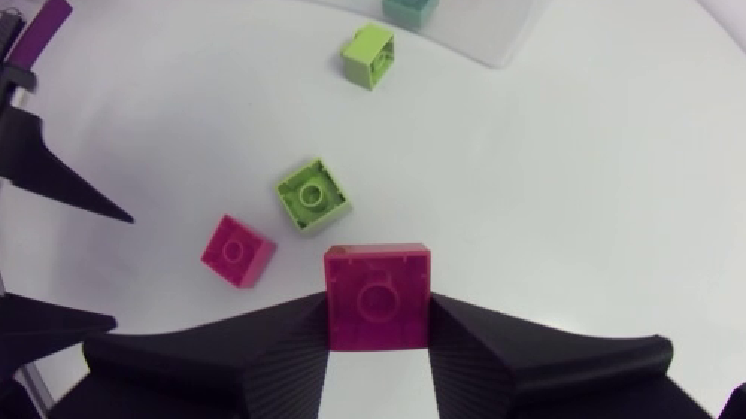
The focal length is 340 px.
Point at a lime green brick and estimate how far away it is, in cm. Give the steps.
Pixel: (315, 203)
Opposite edges: (288, 214), (335, 182)
Span in the image = sqrt((335 - 288)^2 + (214 - 182)^2) = 57 px
Physical span: about 3.2 cm
Distance from the camera = focal length * physical span / span in the image = 340 * 3.2 / 57 = 19.1 cm
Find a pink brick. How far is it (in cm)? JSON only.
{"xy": [375, 273], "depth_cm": 9.8}
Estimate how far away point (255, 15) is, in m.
0.243
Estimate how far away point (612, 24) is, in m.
0.230
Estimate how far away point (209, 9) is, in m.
0.251
